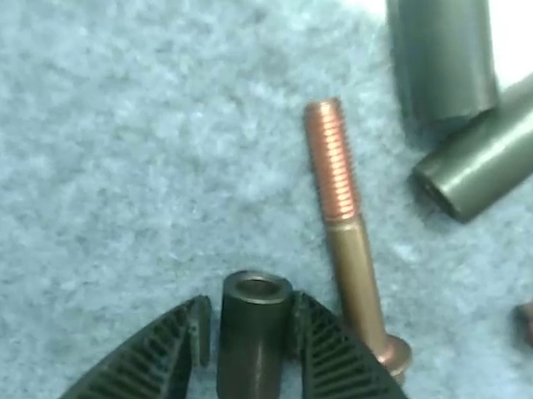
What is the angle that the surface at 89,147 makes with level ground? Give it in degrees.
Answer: 0
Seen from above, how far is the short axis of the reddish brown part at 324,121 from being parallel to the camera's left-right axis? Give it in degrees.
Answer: 12
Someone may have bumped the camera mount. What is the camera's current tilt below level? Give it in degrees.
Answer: 74
